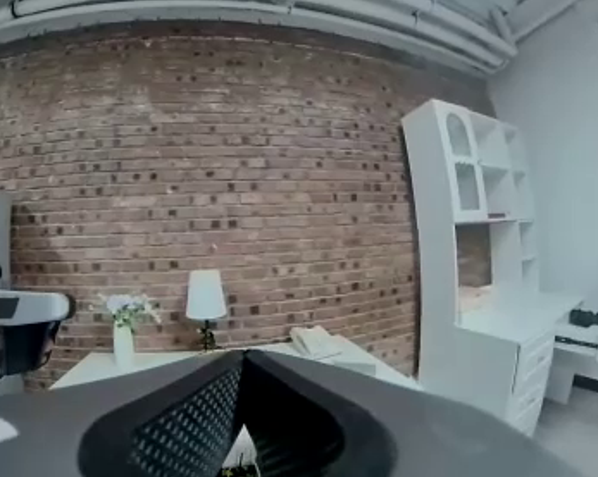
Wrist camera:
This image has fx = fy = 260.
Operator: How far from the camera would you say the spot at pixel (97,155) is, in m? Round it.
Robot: 1.0 meters
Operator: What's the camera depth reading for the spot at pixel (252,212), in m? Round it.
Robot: 1.2 meters
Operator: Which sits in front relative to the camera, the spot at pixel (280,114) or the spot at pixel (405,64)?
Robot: the spot at pixel (280,114)
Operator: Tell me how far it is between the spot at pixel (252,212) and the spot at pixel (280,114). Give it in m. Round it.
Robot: 0.5 meters
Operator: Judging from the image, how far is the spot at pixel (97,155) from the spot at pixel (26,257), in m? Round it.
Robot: 0.6 meters
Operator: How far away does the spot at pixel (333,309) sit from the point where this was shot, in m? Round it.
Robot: 1.3 meters
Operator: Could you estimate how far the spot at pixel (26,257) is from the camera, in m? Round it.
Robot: 0.8 meters
